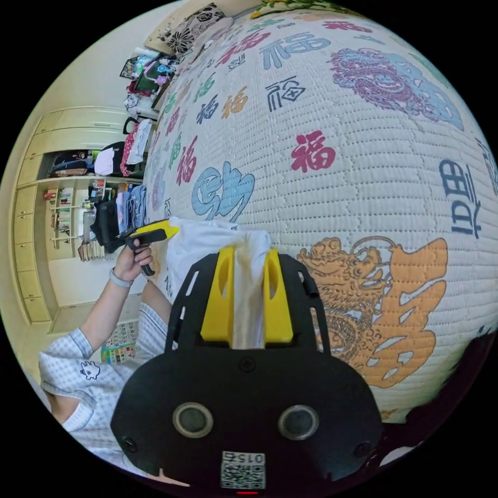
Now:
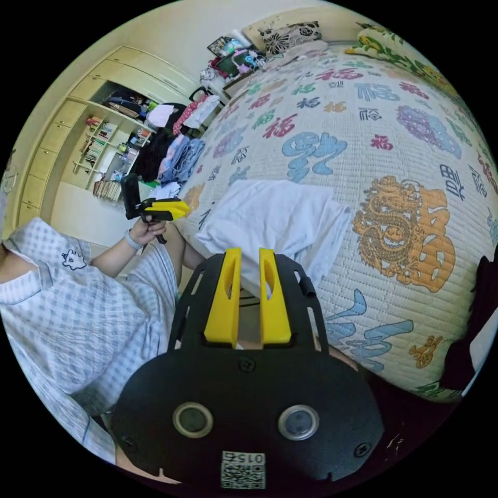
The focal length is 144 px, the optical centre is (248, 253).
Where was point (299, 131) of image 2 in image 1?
[201, 168]
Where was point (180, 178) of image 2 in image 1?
hidden
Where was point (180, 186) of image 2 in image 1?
hidden
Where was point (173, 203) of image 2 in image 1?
moved
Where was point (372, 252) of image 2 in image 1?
hidden
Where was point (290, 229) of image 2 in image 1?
hidden
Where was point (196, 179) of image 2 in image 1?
hidden
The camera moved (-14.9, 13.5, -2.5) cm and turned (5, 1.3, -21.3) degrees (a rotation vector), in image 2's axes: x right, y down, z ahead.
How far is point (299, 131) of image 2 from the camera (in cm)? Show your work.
Match in image 1: (201, 168)
Lens distortion: too large to triangulate
Estimated depth ≈ 25.4 cm
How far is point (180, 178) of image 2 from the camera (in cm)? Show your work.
Match in image 1: hidden, so can't triangulate
Estimated depth ≈ 60.2 cm
